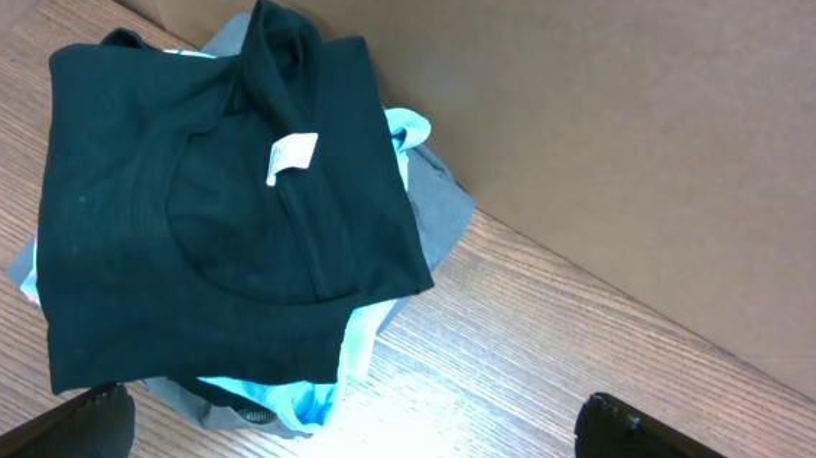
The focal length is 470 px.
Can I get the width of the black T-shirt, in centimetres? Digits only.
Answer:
21
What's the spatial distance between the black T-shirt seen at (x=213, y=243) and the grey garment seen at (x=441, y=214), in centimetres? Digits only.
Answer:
22
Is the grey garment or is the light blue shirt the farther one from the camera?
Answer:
grey garment
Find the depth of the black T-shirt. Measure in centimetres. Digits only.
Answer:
26
